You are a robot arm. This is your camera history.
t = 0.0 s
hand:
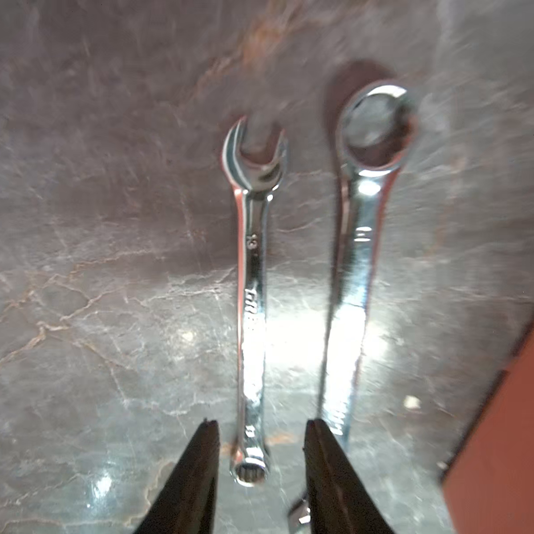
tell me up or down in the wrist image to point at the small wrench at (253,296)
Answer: Up
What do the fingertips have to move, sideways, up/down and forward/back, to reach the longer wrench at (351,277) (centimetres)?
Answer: Right by 3.8 cm / up by 2.5 cm / forward by 5.1 cm
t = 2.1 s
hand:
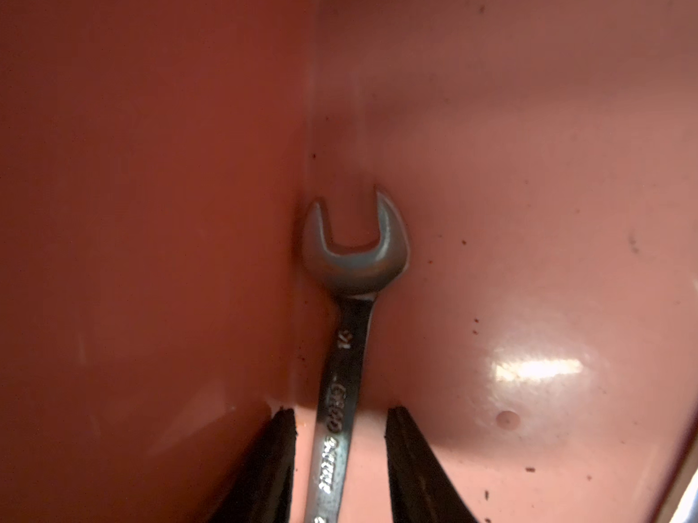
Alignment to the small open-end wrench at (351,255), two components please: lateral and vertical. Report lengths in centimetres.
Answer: Right by 0.3 cm / up by 5.1 cm
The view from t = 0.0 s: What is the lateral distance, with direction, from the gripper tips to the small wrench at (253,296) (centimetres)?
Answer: Left by 0.4 cm
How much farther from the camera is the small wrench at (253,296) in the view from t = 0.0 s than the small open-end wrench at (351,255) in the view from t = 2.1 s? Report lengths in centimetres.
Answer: 5.4 cm
